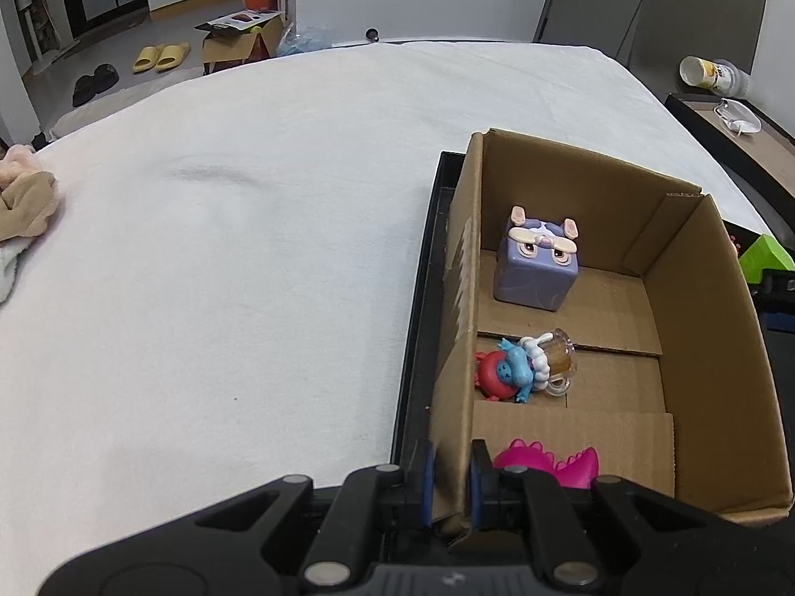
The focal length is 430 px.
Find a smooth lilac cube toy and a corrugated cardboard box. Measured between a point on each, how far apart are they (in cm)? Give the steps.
Smooth lilac cube toy: pixel (537, 265), depth ~ 22.9 cm
Corrugated cardboard box: pixel (737, 333), depth ~ 18.4 cm
Gap in the image plane ~ 10.8 cm
Depth gap = 22.9 - 18.4 = 4.5 cm
Total distance = sqrt(gap in the image plane**2 + depth gap**2) = sqrt(10.8**2 + 4.5**2) = 11.7 cm
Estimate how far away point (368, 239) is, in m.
0.281
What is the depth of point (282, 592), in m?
0.053
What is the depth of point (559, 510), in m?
0.078
